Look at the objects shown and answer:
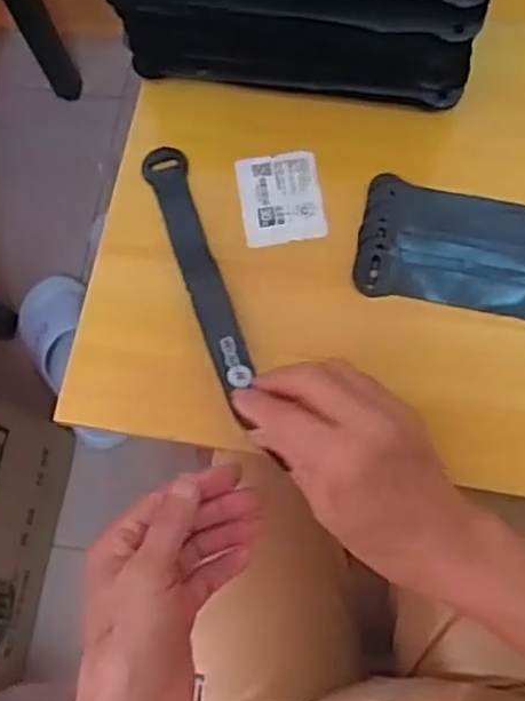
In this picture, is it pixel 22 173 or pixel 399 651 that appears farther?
pixel 22 173

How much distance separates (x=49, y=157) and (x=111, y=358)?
2.348 ft

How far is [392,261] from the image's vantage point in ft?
1.421

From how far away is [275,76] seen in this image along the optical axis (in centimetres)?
45.3

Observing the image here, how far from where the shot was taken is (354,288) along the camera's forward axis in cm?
43.7

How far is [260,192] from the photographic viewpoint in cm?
45.6

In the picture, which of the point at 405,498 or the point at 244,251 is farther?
the point at 244,251

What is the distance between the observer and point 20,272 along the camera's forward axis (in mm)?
1033

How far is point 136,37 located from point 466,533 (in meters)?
0.325

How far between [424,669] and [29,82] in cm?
91.7

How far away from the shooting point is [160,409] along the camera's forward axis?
0.432 meters

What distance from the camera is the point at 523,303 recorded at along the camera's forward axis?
1.402 ft

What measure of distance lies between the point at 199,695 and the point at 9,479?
1.211 ft

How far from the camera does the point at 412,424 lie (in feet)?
1.187

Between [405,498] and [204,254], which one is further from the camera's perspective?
[204,254]

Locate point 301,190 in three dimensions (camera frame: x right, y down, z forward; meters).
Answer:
(0.024, -0.098, 0.456)

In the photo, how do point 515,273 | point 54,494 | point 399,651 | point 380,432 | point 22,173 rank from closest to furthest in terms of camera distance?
point 380,432, point 515,273, point 399,651, point 54,494, point 22,173

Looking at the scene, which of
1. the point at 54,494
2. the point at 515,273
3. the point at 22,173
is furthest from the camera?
the point at 22,173

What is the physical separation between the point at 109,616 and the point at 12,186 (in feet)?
2.691

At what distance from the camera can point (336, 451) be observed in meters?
0.352

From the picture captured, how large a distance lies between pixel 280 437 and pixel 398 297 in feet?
0.387

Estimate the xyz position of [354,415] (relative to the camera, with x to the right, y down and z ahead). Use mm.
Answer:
(43, 30, 351)

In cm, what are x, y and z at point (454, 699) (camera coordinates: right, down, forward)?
(10.1, 18.2, 39.9)
